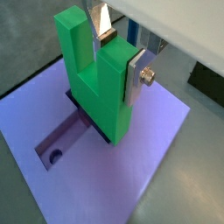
1. Estimate, in the real 3D scene, the distance from the green block at (94, 83) to the purple board at (148, 150). No need to be exact.
10 cm
2. Estimate, in the real 3D scene, the distance from the spot at pixel (13, 38) to the spot at pixel (129, 45). No need to be exact.
30 cm
3. Estimate, in the real 3D scene, the distance from the spot at pixel (194, 200) to the spot at pixel (39, 10). No need to be exact.
43 cm
4. Estimate, in the real 3D scene, the distance from the spot at pixel (206, 207) to the spot at pixel (131, 123). No need to be exact.
15 cm
